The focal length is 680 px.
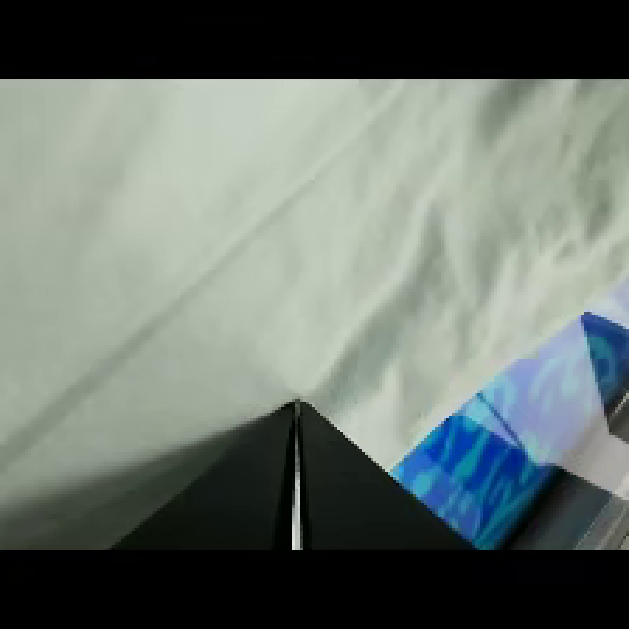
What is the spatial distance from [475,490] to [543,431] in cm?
5.6

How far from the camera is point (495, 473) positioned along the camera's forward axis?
1.081ft

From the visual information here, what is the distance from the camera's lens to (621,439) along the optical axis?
1.356 feet

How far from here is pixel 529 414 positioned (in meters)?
0.331

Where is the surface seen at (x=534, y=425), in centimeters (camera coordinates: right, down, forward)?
(12.2, 5.0, 34.0)

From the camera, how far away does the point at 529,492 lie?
36.7cm

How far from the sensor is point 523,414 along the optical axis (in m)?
0.327

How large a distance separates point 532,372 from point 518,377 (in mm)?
13

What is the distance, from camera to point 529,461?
35.2 centimetres

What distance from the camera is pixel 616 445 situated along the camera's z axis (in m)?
0.411

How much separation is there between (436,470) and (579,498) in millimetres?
158

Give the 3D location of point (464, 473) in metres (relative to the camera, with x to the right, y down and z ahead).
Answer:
(0.078, 0.067, 0.308)

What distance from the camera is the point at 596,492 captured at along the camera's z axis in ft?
1.319

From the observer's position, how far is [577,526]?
0.392m

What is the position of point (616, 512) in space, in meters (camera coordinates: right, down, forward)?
(0.191, 0.111, 0.399)
